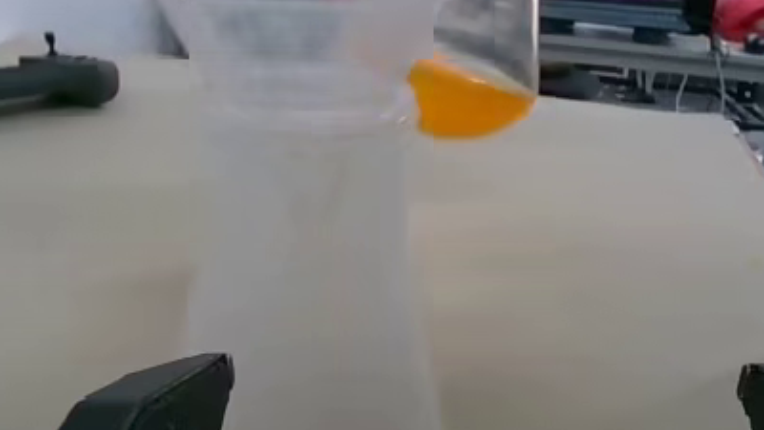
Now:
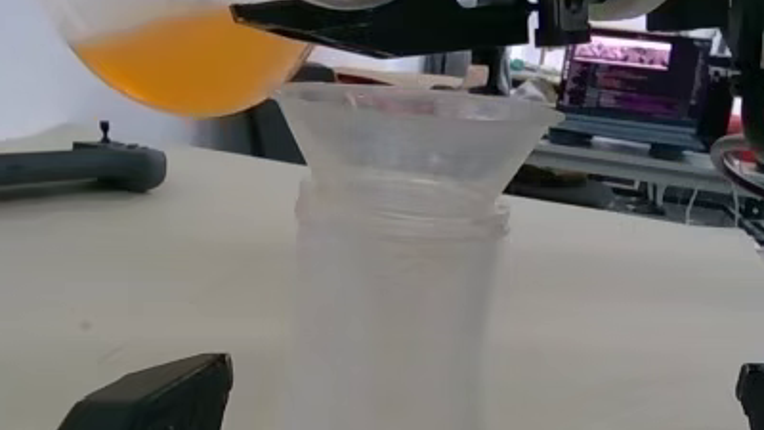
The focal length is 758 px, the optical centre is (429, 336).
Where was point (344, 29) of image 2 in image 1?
moved
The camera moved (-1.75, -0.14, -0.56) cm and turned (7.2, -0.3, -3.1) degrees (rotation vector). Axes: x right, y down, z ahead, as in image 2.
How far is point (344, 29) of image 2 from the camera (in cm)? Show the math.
In image 1: it moved, so can't triangulate
Estimated depth ≈ 19.6 cm
